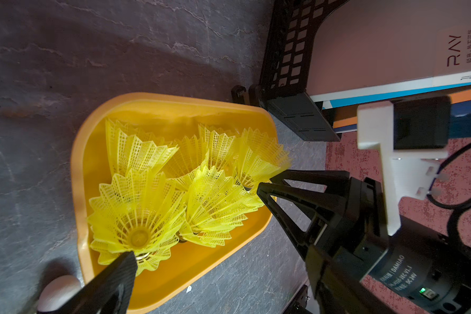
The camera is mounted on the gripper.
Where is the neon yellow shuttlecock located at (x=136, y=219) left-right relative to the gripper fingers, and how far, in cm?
Left 6.5 centimeters
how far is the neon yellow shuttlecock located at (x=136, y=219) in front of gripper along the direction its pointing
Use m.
0.040 meters
